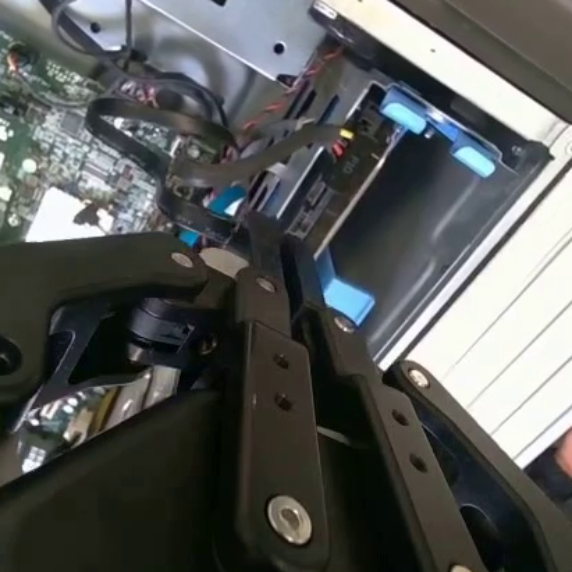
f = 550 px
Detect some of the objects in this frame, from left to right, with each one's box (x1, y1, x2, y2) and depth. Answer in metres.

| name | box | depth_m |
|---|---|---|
| thin black cable | [14, 70, 102, 110] | 0.323 |
| flat black cable | [86, 102, 237, 244] | 0.170 |
| blue plastic latch | [317, 249, 376, 326] | 0.233 |
| blue plastic latch | [381, 88, 427, 134] | 0.188 |
| blue plastic latch | [451, 134, 495, 178] | 0.195 |

